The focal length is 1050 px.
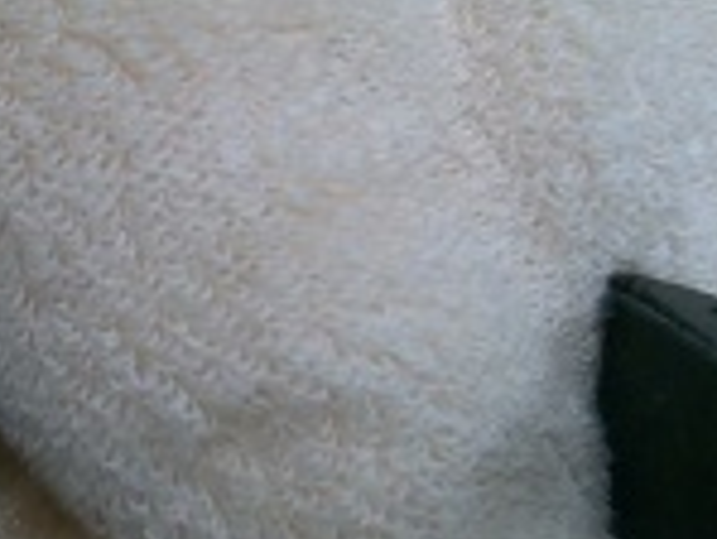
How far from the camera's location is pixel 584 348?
0.104 meters

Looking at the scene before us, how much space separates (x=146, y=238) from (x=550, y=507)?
1.66 inches

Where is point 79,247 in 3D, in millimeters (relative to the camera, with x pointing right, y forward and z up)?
(-24, 86, 2)

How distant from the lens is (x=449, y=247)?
3.89 inches

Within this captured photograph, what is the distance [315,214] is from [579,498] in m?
0.035

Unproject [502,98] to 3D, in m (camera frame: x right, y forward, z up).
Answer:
(0.014, 0.115, 0.018)

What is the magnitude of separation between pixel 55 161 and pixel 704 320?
57 mm

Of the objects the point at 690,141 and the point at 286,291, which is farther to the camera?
the point at 690,141

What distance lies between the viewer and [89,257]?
0.086 meters

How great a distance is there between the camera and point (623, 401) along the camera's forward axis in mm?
99

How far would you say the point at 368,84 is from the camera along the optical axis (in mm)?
102

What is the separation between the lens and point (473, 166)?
10.5cm

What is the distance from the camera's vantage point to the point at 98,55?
0.296 feet

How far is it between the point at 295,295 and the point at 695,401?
0.033m

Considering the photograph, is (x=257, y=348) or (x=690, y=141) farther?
(x=690, y=141)

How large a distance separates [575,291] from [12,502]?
5.7cm

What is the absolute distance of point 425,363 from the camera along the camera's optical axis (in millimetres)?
92

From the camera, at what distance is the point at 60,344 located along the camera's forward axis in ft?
0.278

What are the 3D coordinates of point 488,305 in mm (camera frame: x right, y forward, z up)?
(11, 98, -3)

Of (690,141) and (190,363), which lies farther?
(690,141)

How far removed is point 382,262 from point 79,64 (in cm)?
3.2
